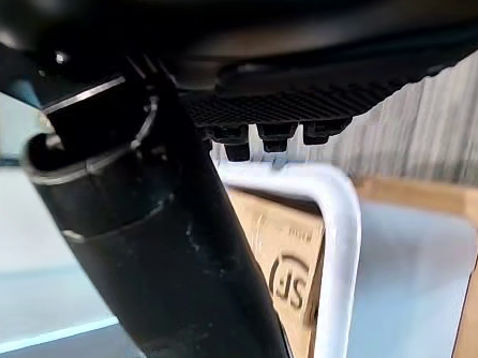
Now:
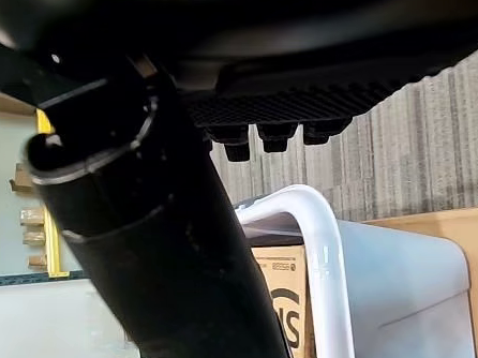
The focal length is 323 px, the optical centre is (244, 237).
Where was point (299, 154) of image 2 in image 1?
hidden
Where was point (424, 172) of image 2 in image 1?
[468, 130]
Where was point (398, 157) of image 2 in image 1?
[445, 106]
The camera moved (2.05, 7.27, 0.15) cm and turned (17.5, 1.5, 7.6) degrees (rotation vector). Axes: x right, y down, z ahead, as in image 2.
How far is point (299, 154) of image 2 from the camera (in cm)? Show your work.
In image 1: hidden, so can't triangulate
Estimated depth ≈ 93.8 cm
